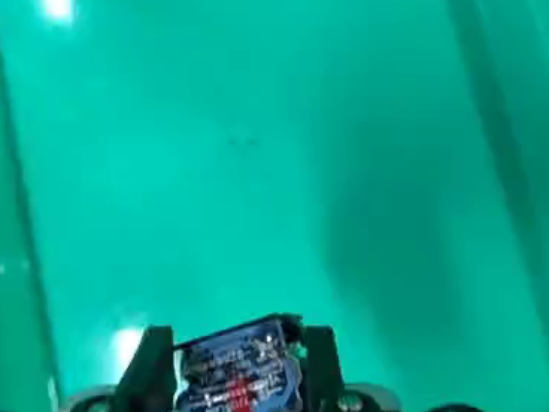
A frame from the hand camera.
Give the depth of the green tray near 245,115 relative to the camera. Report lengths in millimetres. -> About 244 millimetres.
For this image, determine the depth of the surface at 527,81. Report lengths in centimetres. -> The surface at 527,81 sits about 21 centimetres away.
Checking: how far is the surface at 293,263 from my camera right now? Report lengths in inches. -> Roughly 9 inches.
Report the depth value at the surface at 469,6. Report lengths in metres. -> It's 0.22 metres away.
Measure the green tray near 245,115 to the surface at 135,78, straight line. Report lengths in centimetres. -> Roughly 5 centimetres.
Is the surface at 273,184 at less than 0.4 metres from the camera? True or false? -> True
